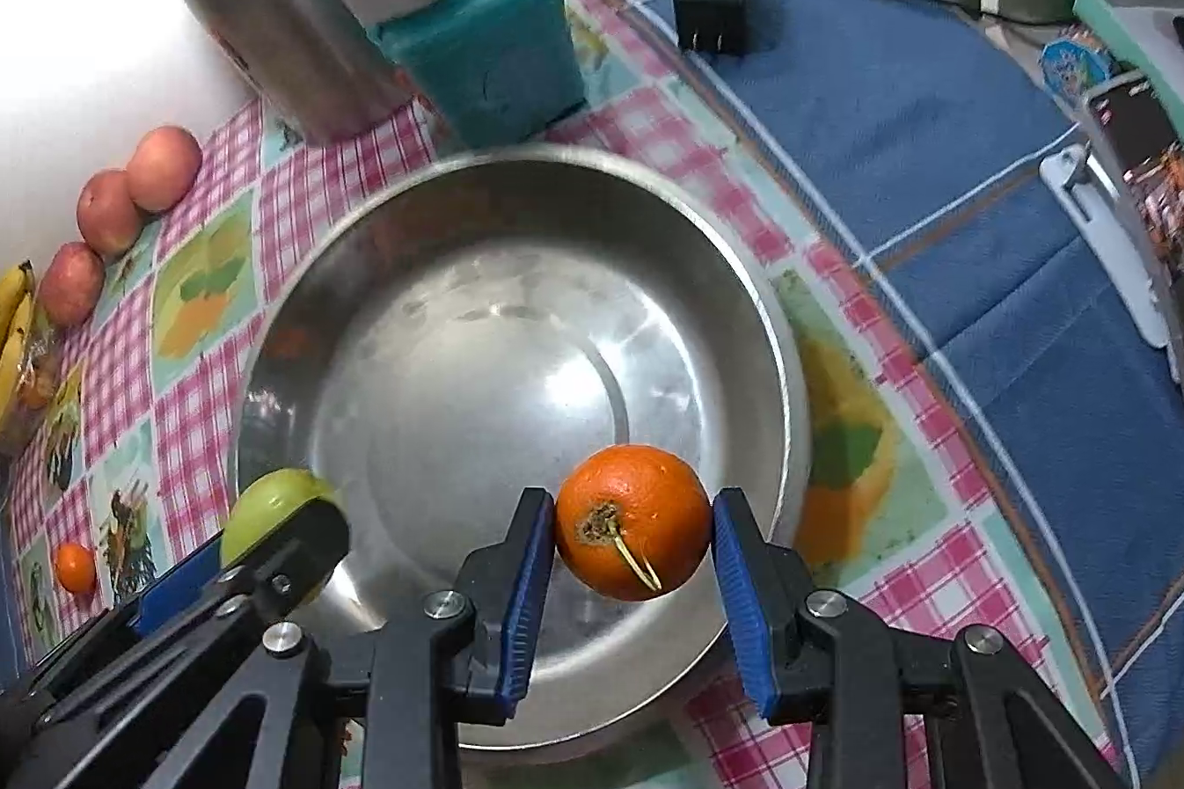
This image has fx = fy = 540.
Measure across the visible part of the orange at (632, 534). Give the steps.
True size ≈ 3.5 cm
Endpoints: (632, 444), (632, 602)
Size in the image = 602 - 444 = 158 px
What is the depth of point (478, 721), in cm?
6.4
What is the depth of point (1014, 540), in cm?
15.6
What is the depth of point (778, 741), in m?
0.15
